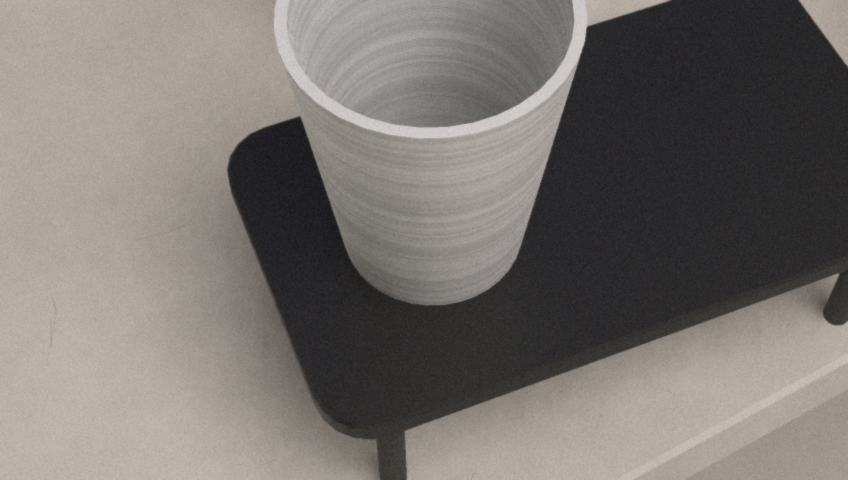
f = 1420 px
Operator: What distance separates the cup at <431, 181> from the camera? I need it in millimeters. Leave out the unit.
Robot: 333
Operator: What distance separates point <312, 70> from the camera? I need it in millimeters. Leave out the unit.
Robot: 361
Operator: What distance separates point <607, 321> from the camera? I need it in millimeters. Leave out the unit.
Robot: 394
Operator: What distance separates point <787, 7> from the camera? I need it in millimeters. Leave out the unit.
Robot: 458
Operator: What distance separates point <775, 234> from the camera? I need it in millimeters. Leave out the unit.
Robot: 409
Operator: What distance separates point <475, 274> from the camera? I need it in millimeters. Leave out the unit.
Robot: 385
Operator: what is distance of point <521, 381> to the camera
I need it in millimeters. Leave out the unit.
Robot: 387
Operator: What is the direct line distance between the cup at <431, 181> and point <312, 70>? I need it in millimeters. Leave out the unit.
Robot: 50
